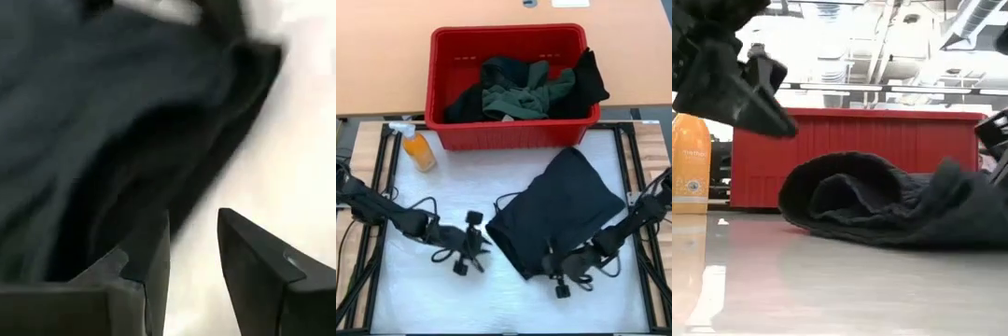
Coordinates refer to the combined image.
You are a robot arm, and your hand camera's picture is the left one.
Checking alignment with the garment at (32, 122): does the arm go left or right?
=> Left.
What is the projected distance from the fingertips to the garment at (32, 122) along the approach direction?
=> Around 0.143 m.
